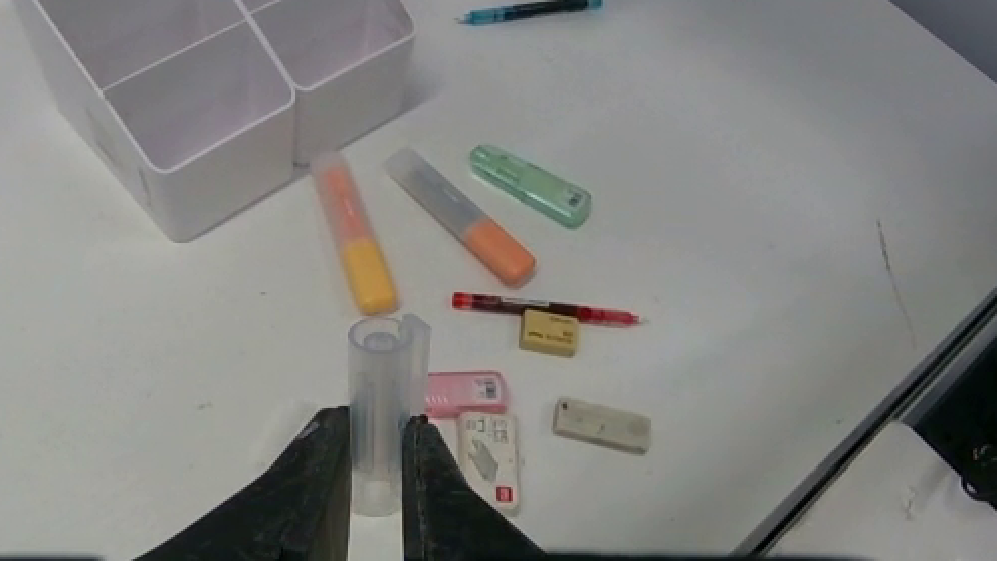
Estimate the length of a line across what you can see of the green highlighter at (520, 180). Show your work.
Actual span: about 8.4 cm
Edge pixels: (472, 156), (587, 214)
Apparent span = sqrt((587 - 472)^2 + (214 - 156)^2) = 129 px
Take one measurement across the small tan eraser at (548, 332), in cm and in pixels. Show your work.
Actual span: about 3.5 cm
Edge pixels: (520, 327), (577, 338)
Apparent span = sqrt((577 - 520)^2 + (338 - 327)^2) = 58 px
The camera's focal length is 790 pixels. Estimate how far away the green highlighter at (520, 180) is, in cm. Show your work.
Distance from the camera = focal length * actual span / apparent span = 790 * 8.4 / 129 = 51.4 cm
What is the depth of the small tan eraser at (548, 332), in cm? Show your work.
Distance from the camera = focal length * actual span / apparent span = 790 * 3.5 / 58 = 47.7 cm
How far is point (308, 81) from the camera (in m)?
0.514
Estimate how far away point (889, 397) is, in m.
0.492
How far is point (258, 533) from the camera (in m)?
0.088
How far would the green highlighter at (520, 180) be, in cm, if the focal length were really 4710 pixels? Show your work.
Distance from the camera = focal length * actual span / apparent span = 4710 * 8.4 / 129 = 306.7 cm
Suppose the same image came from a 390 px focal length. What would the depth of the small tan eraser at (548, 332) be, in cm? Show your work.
Distance from the camera = focal length * actual span / apparent span = 390 * 3.5 / 58 = 23.5 cm
